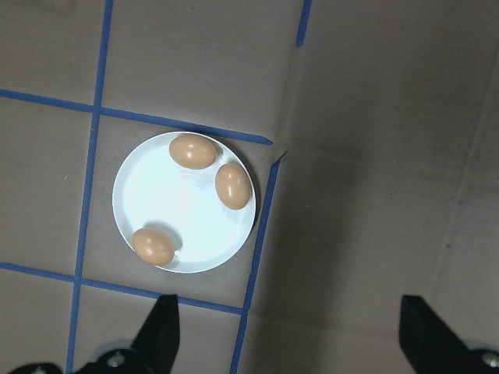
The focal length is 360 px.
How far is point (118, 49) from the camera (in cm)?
44.8
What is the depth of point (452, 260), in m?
0.467
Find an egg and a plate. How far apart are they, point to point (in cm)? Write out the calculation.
Egg: at (191, 149), depth ≈ 42.6 cm
Plate: at (161, 195), depth ≈ 46.9 cm
Offset across the image ≈ 7.1 cm
Depth offset = 46.9 - 42.6 = 4.3 cm
Distance = √(offset across the image² + depth offset²) = √(7.1² + 4.3²) = 8.3 cm
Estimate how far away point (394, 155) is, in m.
0.450
